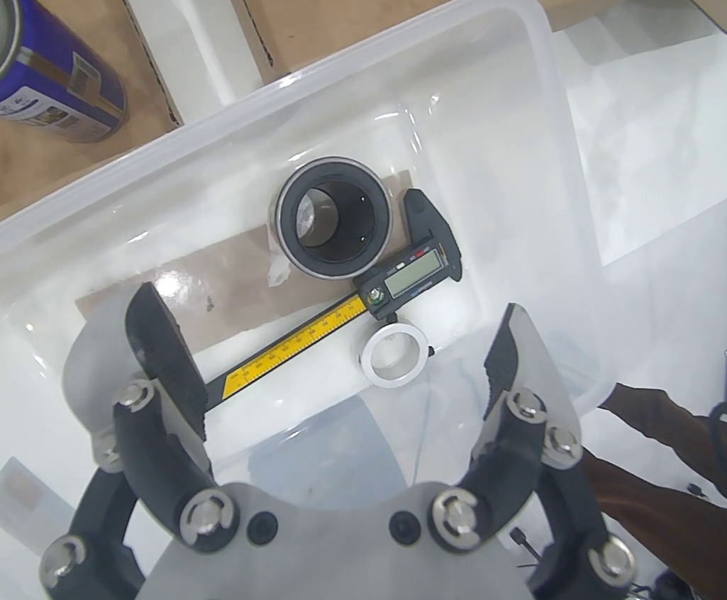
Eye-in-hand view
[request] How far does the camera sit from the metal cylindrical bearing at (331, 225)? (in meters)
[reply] Approximately 0.211 m
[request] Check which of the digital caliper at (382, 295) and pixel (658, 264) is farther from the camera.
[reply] Pixel (658, 264)
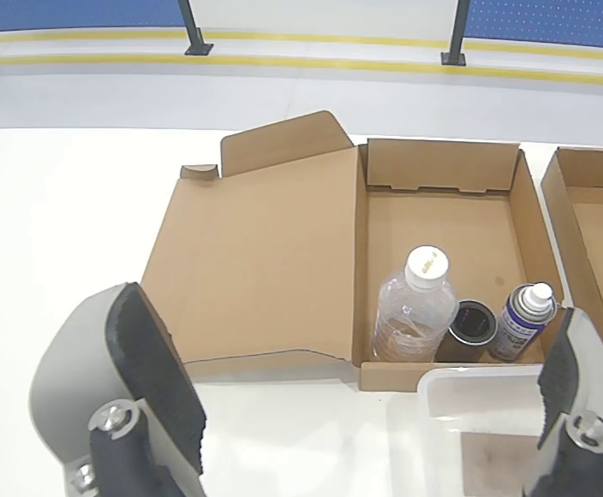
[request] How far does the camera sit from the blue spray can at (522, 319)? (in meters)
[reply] Approximately 0.346 m
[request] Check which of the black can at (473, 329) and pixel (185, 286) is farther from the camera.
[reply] Pixel (185, 286)
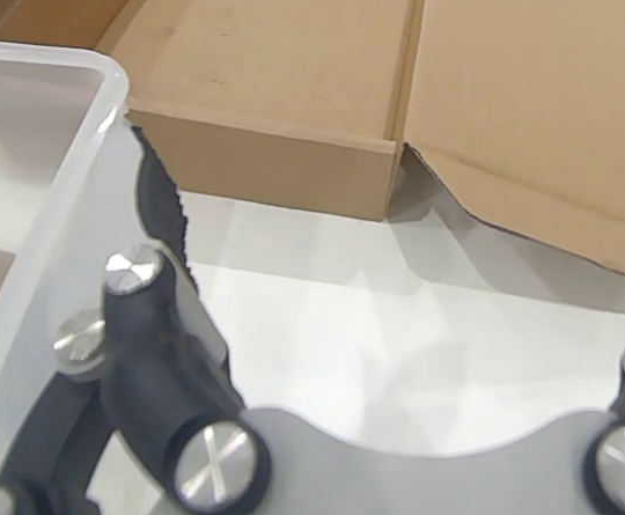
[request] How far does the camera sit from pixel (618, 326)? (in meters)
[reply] Approximately 0.286 m
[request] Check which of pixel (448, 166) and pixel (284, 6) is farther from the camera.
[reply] Pixel (284, 6)
